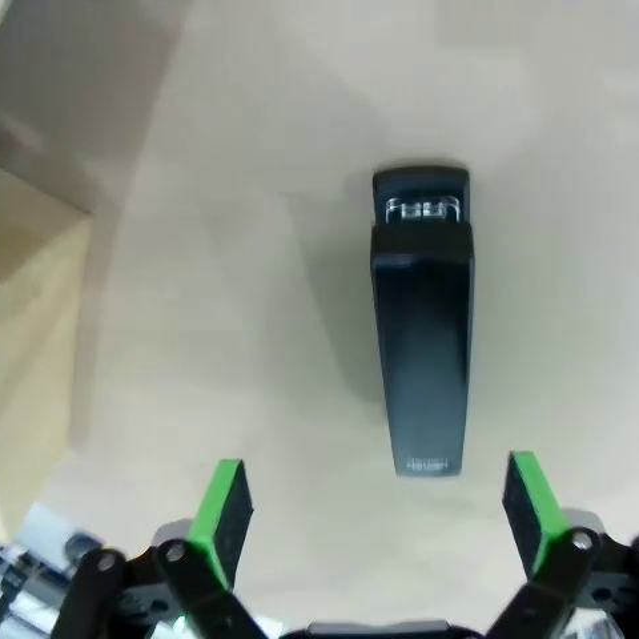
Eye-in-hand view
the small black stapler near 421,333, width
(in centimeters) 2.7 cm, roughly.
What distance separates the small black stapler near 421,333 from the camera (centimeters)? Roughly 13.5 cm from the viewpoint.
